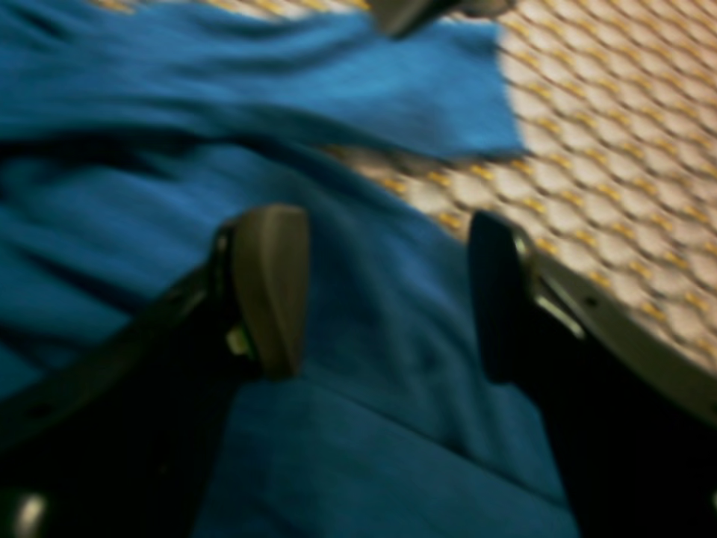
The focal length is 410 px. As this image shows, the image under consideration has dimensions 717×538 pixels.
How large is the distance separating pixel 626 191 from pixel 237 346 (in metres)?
0.263

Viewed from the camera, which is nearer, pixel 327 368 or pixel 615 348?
pixel 615 348

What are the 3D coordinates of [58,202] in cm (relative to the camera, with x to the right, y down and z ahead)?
(-13.6, -3.0, 19.6)

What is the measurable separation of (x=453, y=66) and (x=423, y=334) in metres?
0.173

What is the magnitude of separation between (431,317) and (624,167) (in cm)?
17.2

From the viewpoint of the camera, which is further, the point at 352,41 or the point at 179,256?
the point at 352,41

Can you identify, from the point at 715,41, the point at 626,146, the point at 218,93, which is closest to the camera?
the point at 218,93

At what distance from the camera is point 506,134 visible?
0.826 ft

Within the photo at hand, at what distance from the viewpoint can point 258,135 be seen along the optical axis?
0.220 m

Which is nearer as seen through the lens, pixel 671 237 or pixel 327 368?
pixel 327 368

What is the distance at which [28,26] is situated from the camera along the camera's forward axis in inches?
8.75

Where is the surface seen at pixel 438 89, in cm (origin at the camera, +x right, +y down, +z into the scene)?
(5.1, -11.2, 25.2)

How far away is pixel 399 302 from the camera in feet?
0.688

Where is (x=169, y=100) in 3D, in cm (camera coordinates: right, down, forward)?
(-9.5, -8.6, 21.5)

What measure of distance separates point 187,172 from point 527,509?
23.0 centimetres

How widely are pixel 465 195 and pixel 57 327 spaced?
0.209 m

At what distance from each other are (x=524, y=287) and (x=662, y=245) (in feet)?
0.741

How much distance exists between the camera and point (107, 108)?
0.691ft

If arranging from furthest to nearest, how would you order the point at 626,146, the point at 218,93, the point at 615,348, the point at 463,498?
the point at 626,146 > the point at 218,93 > the point at 463,498 > the point at 615,348

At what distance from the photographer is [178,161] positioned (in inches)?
8.29

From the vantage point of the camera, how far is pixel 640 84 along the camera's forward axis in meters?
0.278

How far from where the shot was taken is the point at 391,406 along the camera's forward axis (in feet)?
0.630

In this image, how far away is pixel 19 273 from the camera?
184 millimetres
